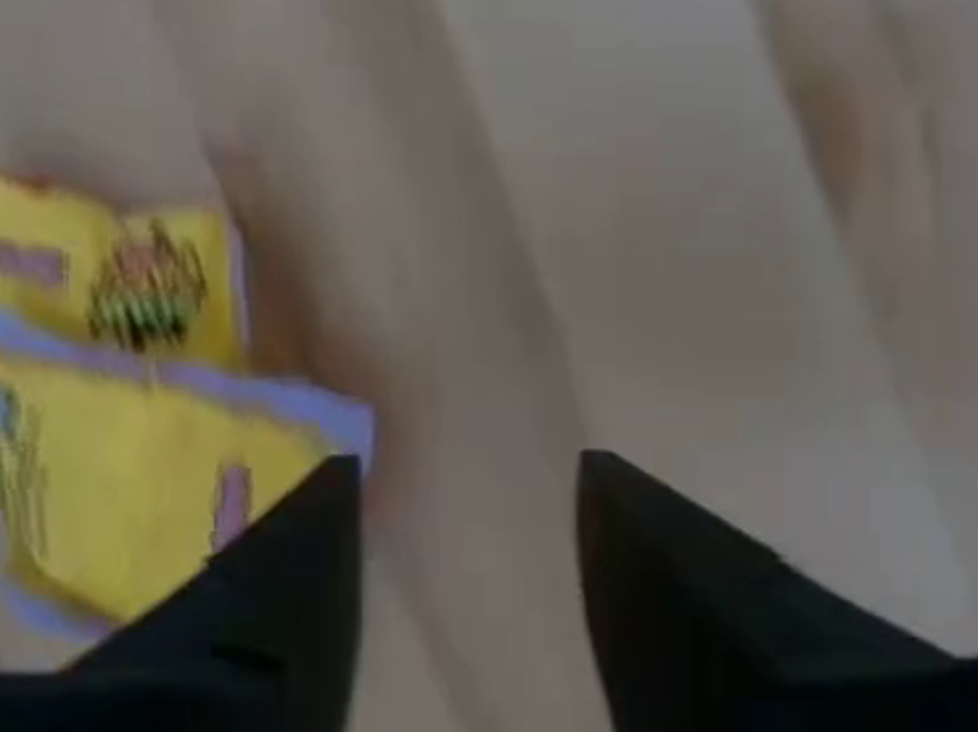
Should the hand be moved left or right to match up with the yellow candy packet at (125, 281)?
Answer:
left
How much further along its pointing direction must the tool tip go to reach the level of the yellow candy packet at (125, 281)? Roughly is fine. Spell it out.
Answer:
five centimetres
